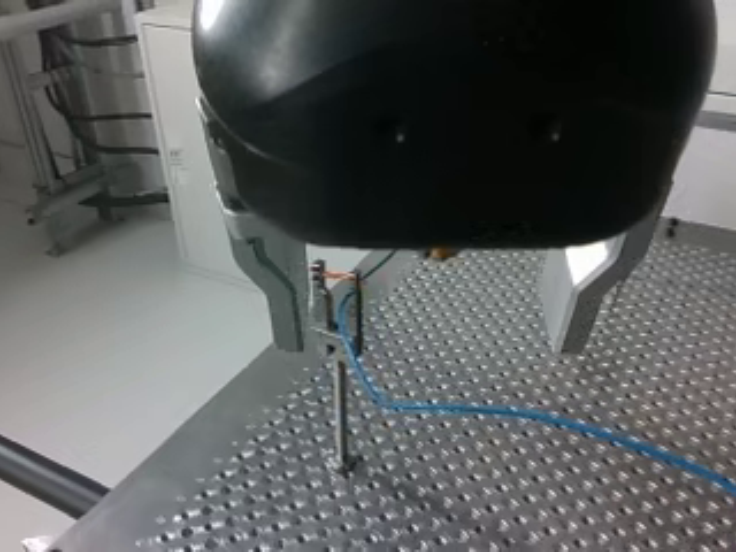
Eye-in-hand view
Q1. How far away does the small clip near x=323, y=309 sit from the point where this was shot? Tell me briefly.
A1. About 43.6cm.

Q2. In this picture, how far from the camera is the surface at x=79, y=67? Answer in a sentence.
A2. It's about 206.9cm away.

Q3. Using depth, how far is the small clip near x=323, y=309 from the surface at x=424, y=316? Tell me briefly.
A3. Roughly 24.5cm in a straight line.

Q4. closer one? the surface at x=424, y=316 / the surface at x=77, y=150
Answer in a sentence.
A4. The surface at x=424, y=316 is closest.

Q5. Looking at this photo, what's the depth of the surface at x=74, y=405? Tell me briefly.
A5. 161.4cm from the camera.

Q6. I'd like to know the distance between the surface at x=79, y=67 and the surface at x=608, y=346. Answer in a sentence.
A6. I get 191.1cm.

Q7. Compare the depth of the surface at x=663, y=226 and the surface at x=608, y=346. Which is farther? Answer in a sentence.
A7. The surface at x=663, y=226 is further.

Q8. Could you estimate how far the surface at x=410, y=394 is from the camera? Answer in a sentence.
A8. The surface at x=410, y=394 sits about 57.0cm away.

